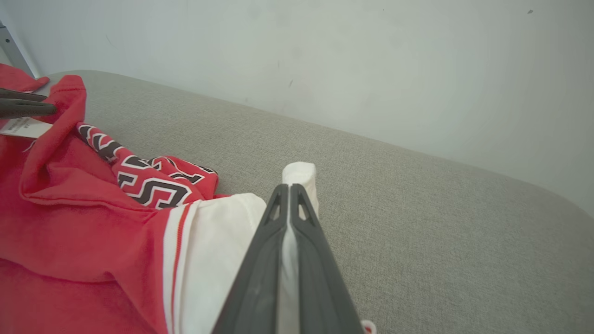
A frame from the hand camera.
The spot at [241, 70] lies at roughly 53.8 centimetres from the camera.
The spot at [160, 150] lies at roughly 25.9 centimetres from the camera.
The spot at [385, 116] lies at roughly 48.1 centimetres from the camera.
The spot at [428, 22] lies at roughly 36.9 centimetres from the camera.
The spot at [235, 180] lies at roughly 23.5 centimetres from the camera.
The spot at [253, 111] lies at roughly 39.2 centimetres from the camera.
